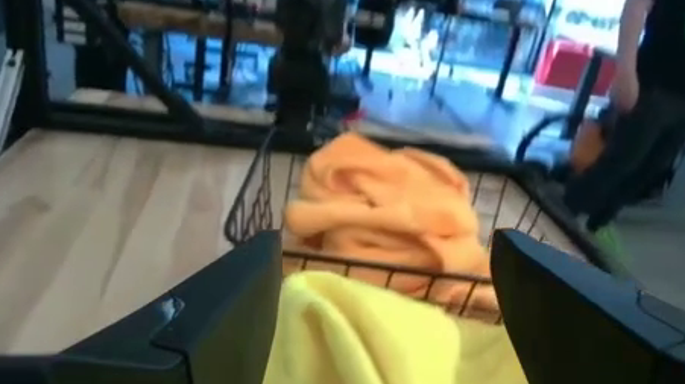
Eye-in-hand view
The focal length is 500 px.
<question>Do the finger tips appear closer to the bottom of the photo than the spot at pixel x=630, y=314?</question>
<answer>no</answer>
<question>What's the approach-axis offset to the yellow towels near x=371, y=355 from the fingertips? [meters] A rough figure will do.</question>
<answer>0.08</answer>
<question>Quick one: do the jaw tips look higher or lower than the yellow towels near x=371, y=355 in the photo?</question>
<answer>higher</answer>
